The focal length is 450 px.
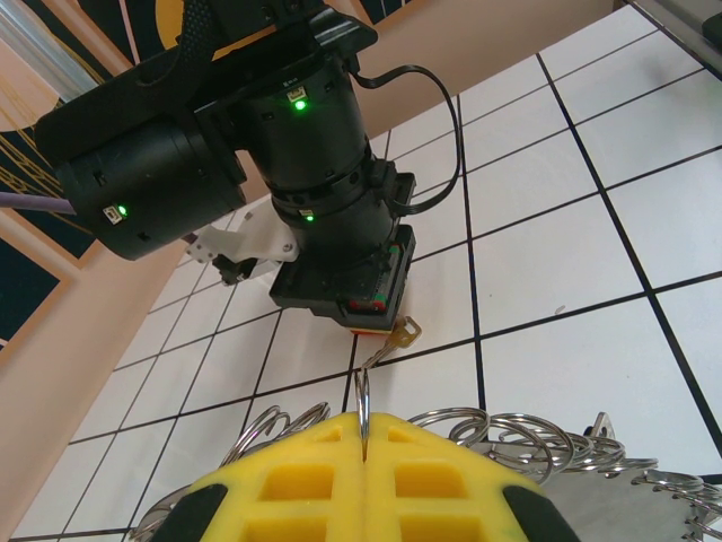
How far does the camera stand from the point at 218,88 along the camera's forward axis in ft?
0.580

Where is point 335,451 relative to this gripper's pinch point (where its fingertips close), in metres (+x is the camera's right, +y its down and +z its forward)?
(-0.005, -0.004, -0.019)

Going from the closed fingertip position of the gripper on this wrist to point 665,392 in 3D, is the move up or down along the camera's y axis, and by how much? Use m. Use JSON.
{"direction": "down", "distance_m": 0.021}

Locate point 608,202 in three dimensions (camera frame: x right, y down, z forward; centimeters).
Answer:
(17.1, -4.9, 30.4)

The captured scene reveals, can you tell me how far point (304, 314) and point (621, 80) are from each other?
0.353 metres

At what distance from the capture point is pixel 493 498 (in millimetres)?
61

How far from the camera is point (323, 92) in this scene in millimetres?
177

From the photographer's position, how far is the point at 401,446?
0.076 metres

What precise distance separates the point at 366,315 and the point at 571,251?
15.2 cm

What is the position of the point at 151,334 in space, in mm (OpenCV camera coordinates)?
(-279, 83, 599)

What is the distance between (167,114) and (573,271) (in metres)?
0.245

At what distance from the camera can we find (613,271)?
0.265 meters

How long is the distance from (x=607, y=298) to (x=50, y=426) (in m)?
0.616

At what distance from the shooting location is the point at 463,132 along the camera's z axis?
48.9 cm

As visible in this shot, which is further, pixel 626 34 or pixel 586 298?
pixel 626 34

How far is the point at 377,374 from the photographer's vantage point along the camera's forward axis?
31.8 centimetres

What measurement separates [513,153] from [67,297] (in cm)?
59.7

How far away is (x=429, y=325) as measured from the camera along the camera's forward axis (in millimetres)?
321

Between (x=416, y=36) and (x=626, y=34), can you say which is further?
(x=416, y=36)

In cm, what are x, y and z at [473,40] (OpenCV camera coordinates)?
(15.4, -31.4, 59.6)

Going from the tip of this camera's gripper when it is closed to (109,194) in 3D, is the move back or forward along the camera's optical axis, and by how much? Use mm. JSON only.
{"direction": "forward", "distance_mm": 79}

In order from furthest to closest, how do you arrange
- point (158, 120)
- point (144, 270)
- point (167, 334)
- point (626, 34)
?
point (144, 270) → point (167, 334) → point (626, 34) → point (158, 120)

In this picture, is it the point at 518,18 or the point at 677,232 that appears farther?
the point at 518,18

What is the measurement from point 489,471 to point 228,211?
161 mm

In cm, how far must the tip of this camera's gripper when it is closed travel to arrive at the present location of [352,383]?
23.6

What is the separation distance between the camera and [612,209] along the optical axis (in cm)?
29.8

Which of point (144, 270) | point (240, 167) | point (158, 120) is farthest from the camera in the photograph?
point (144, 270)
